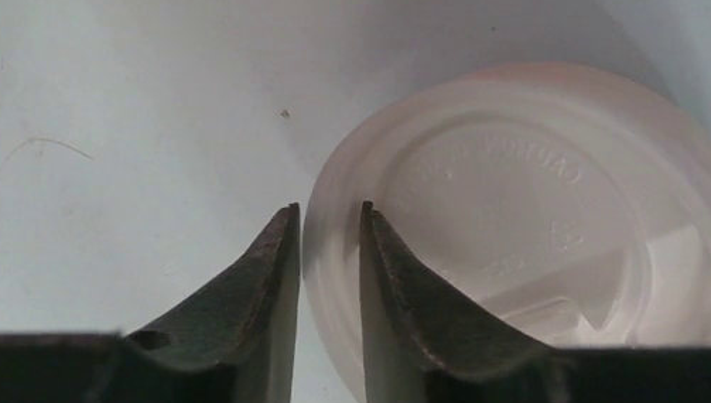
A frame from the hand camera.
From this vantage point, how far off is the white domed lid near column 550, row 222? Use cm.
roughly 14.6 centimeters

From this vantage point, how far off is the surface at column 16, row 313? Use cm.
roughly 28.7 centimeters

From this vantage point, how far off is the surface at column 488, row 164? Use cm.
roughly 14.8 centimeters

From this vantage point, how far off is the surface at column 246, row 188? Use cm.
roughly 20.5 centimeters

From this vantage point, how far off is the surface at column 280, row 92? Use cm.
roughly 18.8 centimeters

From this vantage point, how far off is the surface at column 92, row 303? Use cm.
roughly 25.9 centimeters

